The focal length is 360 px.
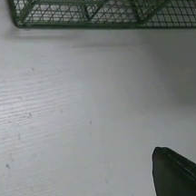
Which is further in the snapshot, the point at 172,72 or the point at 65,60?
the point at 172,72

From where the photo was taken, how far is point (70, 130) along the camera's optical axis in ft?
1.193

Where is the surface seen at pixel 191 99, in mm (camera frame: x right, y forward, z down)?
(121, 477, 2)

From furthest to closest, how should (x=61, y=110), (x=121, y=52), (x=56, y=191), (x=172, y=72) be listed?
(x=172, y=72)
(x=121, y=52)
(x=61, y=110)
(x=56, y=191)

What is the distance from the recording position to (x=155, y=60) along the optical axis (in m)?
0.470

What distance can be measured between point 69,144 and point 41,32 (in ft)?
0.425

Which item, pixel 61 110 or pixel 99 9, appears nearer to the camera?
pixel 61 110

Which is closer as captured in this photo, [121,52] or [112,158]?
[112,158]

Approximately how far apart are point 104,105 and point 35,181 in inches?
4.81

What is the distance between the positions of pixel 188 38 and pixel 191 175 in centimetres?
43.9

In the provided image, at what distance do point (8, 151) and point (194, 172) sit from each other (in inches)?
9.34

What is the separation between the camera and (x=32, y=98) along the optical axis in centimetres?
35.5

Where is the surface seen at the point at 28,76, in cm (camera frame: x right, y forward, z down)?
(-7.2, 36.2, -2.2)

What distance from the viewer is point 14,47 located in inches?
14.45

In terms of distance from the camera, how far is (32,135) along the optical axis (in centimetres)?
33.9

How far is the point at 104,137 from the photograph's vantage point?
15.04 inches

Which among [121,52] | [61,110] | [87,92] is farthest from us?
[121,52]

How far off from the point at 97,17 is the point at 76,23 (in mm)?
39

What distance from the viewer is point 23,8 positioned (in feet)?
1.178

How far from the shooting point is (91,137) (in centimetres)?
37.3

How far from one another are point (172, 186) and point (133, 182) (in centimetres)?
26.1

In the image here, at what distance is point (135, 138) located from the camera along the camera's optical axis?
40.3cm

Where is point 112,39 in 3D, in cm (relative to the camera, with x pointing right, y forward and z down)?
(1.6, 44.4, -7.2)
